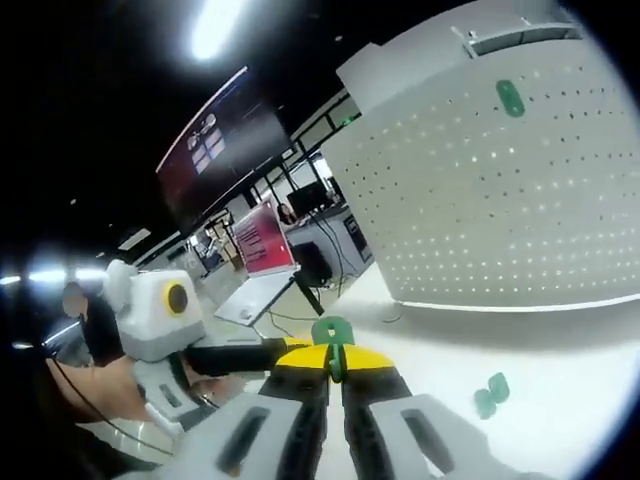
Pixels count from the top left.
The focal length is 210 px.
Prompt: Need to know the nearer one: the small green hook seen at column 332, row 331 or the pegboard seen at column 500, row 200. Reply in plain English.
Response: Should be the small green hook.

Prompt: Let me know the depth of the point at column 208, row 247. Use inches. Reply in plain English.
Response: It's about 168 inches away.

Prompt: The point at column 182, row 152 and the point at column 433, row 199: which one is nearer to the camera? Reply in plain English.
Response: The point at column 433, row 199 is the nearer one.

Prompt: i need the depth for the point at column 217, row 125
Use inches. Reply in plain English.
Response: It's about 20 inches away.

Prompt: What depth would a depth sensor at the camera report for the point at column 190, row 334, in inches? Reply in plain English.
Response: Looks like 5 inches.

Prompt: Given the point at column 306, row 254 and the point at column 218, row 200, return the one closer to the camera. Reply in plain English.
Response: The nearer one is the point at column 218, row 200.

